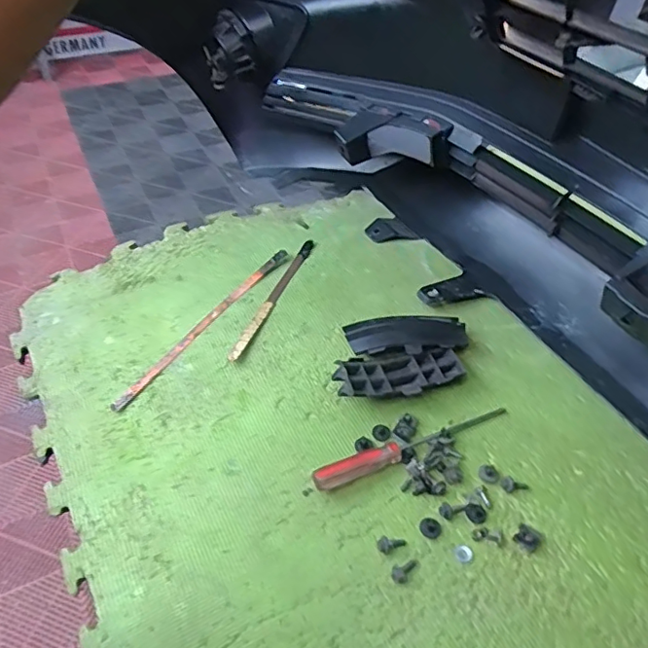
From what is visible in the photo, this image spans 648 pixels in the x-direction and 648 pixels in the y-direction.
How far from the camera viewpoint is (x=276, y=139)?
101.6 centimetres

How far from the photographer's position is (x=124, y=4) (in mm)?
694

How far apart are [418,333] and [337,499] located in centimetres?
22.0

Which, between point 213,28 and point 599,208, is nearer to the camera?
point 599,208

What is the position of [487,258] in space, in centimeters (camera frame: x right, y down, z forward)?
(24.0, -9.6, 81.1)

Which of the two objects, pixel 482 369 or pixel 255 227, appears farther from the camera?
pixel 255 227

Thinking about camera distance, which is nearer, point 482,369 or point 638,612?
point 638,612

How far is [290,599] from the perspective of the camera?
50.4cm

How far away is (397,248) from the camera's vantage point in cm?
80.4

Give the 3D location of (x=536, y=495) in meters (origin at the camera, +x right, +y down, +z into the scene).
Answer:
(0.213, 0.172, 0.554)

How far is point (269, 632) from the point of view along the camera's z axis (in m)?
0.489

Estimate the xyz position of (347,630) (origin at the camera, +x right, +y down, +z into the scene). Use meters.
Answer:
(0.021, 0.267, 0.482)

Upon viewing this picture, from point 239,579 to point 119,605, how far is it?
0.120 meters

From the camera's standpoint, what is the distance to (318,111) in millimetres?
864

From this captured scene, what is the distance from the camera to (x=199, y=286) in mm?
747

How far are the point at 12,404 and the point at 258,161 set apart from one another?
129.6 cm

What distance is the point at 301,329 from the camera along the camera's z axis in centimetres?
70.0

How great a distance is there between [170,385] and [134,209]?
6.705ft

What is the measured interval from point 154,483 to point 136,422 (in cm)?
8.0

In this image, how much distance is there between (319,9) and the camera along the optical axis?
0.782 m

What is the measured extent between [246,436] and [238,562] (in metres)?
0.135

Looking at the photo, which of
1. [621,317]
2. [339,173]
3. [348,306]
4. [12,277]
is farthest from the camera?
[12,277]

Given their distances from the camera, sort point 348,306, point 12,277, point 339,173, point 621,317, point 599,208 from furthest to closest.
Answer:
point 12,277 > point 339,173 > point 348,306 > point 599,208 > point 621,317
